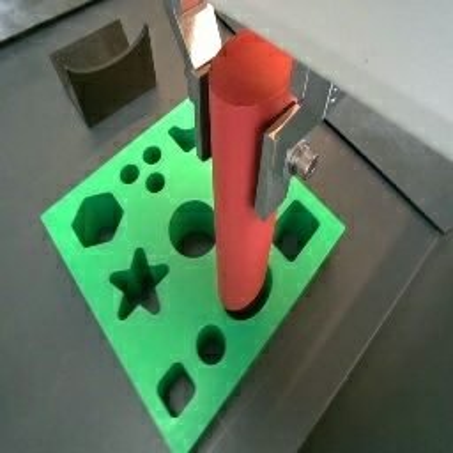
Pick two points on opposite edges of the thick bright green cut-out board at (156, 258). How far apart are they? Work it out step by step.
Physical size ≈ 23.7 cm
Endpoints: (69, 194), (267, 340)
Size in pixels = sqrt((267 - 69)^2 + (340 - 194)^2) = 246 px
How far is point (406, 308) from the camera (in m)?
0.289
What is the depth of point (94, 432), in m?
0.258
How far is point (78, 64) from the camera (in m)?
0.437
